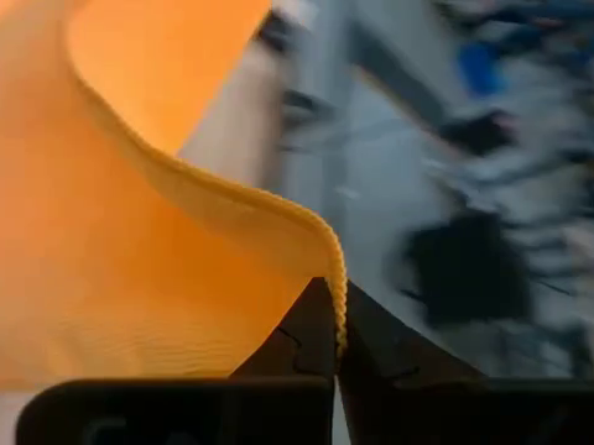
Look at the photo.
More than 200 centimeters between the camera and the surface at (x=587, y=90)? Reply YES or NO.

YES

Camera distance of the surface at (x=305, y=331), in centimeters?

7.3

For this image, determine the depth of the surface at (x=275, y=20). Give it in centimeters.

76.1

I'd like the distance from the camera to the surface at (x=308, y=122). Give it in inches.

30.1

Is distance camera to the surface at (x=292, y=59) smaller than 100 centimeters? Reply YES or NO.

YES

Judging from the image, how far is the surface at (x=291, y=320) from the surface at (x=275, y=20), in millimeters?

794

